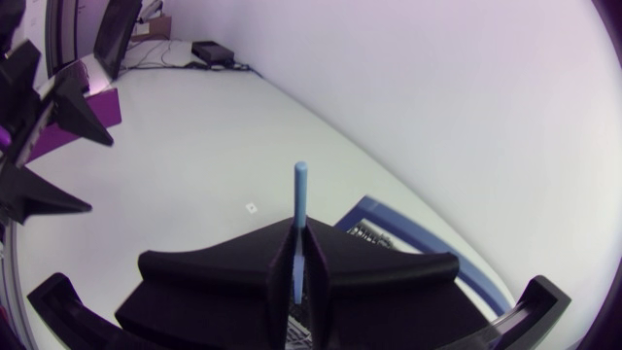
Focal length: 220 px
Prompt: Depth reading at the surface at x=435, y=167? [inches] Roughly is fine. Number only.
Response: 19

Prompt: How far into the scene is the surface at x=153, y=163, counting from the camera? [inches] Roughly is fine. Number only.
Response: 14

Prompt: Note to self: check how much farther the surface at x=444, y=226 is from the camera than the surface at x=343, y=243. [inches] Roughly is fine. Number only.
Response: 16

